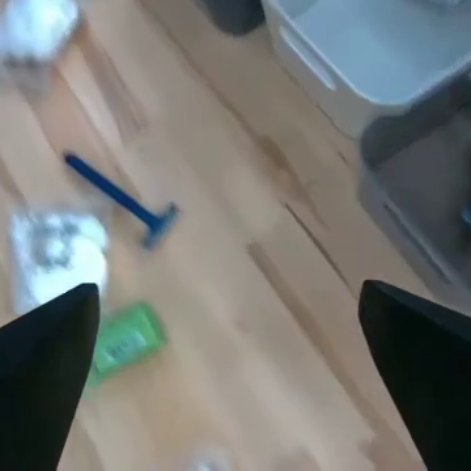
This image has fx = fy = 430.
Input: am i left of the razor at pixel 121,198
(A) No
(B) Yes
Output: (A)
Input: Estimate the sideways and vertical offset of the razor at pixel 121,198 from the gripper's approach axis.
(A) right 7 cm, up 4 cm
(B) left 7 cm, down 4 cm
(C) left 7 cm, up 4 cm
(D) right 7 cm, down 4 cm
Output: (B)
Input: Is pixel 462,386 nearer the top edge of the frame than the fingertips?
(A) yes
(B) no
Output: (B)
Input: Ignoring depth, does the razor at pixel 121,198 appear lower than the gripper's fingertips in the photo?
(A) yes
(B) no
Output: (B)
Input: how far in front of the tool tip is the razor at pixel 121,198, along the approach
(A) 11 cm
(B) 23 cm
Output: (B)
